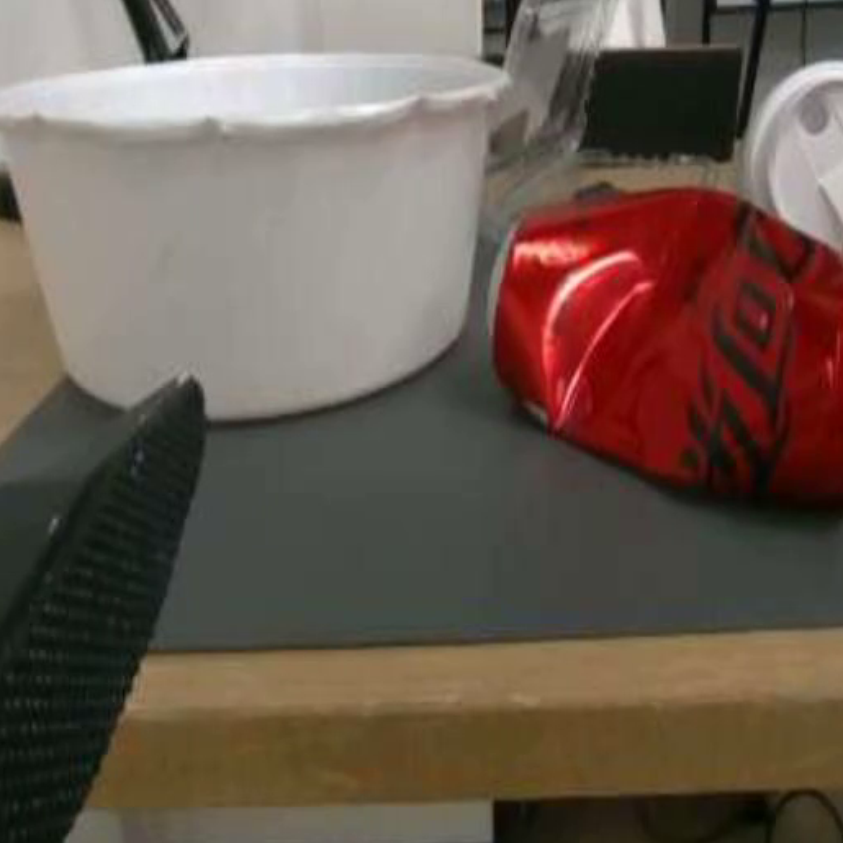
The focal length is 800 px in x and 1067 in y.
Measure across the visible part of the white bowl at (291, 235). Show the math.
Physical span ~ 17.0 cm
Edges: (29, 247), (476, 227)
Span in the image = sqrt((476 - 29)**2 + (247 - 227)**2) = 447 px
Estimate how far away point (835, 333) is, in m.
0.228
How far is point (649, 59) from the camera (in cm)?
66.4
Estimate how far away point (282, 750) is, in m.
0.193
